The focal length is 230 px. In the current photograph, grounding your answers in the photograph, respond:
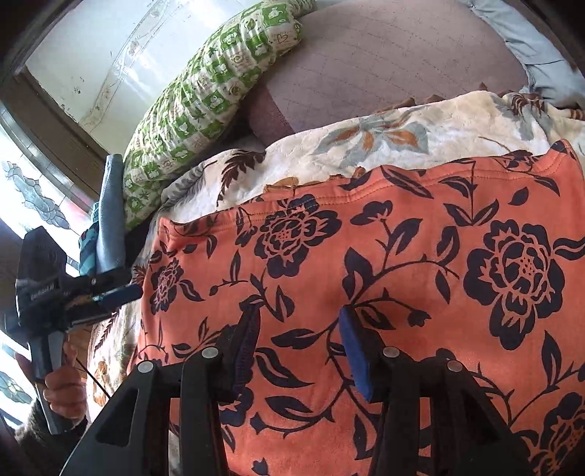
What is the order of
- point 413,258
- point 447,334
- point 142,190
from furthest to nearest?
point 142,190 > point 413,258 > point 447,334

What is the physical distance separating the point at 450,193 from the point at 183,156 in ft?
1.370

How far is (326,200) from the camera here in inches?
6.62

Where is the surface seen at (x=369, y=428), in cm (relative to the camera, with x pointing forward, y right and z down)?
(8.5, 3.8, 9.2)

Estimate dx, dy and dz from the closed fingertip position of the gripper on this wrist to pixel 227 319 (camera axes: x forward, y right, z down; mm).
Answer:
(35, -55, 17)

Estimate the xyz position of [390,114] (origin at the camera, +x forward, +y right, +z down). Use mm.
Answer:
(243, 125, -181)

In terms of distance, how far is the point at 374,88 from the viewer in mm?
262

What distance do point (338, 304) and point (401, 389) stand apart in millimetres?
74

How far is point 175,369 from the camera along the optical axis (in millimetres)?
69

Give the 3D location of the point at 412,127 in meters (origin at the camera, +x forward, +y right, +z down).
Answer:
(0.215, 0.138, -0.147)

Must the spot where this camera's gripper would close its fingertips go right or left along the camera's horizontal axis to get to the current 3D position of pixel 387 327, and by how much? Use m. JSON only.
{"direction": "right", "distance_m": 0.049}

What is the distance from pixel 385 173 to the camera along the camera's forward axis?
0.478 feet

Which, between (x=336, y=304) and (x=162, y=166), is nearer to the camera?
(x=336, y=304)

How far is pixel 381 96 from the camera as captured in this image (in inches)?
10.49

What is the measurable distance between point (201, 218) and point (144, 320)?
144 mm

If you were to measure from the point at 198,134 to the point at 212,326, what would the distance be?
325 millimetres

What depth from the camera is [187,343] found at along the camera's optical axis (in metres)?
0.169

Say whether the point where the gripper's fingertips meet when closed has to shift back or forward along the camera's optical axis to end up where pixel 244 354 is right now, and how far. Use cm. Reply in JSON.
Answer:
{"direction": "back", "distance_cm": 4.4}

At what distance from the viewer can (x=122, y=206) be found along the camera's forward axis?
1.300 ft

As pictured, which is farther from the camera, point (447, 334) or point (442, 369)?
point (447, 334)

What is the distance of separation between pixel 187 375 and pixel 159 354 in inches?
6.65

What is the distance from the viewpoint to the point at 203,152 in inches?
14.64

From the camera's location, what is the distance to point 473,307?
0.091m

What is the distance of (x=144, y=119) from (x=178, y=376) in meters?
0.542

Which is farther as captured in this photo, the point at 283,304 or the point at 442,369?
the point at 283,304

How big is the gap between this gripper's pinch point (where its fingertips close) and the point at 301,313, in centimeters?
0.8

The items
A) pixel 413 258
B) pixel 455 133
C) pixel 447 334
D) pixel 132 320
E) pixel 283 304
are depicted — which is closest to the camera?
pixel 447 334
